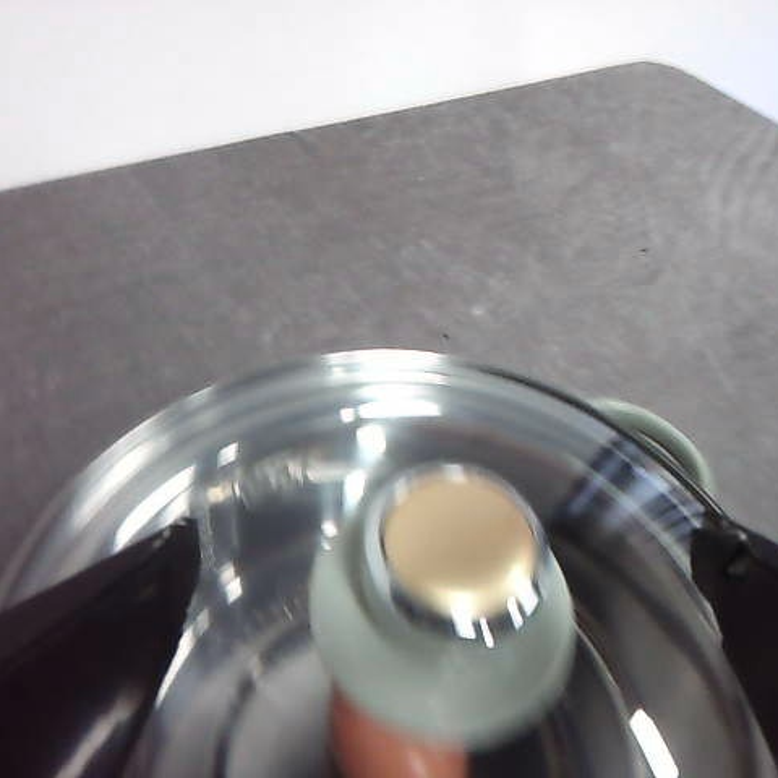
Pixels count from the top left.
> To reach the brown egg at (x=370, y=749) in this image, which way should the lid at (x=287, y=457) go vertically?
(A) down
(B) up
A
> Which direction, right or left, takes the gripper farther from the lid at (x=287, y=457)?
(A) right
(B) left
A
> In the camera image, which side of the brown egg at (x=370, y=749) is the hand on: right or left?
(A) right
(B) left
A
